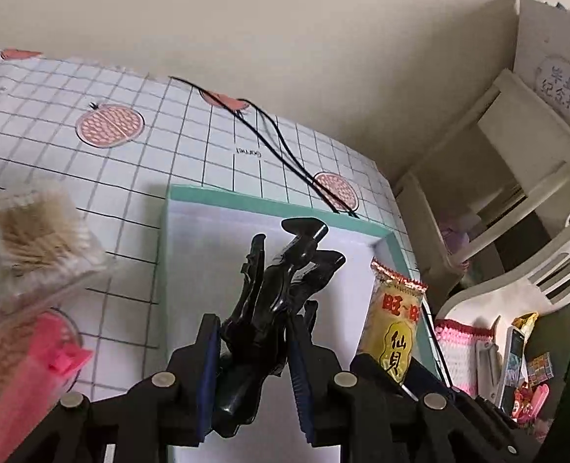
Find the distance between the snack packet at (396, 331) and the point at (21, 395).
Around 0.226 m.

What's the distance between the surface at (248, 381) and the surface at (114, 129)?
Around 0.275 m.

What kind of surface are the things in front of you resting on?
They are on a surface with a white checked covering.

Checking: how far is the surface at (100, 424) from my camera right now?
Around 0.056 m.

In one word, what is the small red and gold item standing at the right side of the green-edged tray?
Packet

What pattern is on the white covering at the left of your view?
It has a grid of dark lines with round reddish motifs.

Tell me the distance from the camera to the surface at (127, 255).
Around 0.201 m.

